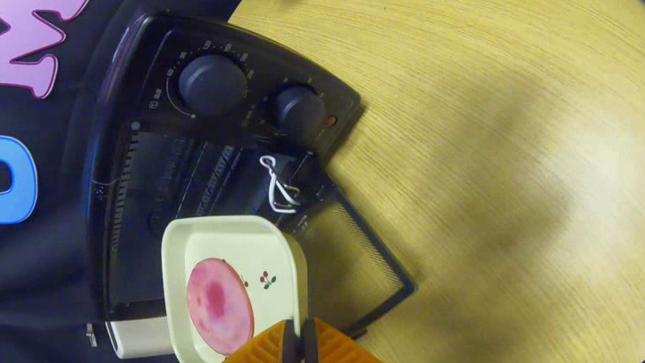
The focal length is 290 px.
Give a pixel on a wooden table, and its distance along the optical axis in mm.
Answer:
(522, 141), 174 mm

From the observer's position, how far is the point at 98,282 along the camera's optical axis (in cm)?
20.3

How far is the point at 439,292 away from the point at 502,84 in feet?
0.633

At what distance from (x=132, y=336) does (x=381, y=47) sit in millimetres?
663

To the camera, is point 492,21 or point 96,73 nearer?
point 492,21

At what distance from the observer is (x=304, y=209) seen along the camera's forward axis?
28.5cm

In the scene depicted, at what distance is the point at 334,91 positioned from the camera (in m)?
0.211

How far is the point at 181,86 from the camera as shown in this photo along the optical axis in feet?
0.457

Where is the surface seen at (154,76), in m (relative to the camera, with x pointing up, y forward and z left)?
(0.068, 0.130, 0.088)

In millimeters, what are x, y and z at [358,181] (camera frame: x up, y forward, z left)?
(0, 264, -33)

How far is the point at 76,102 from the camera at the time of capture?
469 mm

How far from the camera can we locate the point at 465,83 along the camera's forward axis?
20.3cm

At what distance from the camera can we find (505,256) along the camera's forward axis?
175 mm

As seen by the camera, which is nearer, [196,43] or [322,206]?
[196,43]

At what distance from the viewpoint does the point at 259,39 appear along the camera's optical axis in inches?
5.96

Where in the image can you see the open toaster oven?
(183,168)

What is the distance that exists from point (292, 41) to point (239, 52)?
0.219 meters

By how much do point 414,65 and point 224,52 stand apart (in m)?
0.164

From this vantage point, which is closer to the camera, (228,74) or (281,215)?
(228,74)
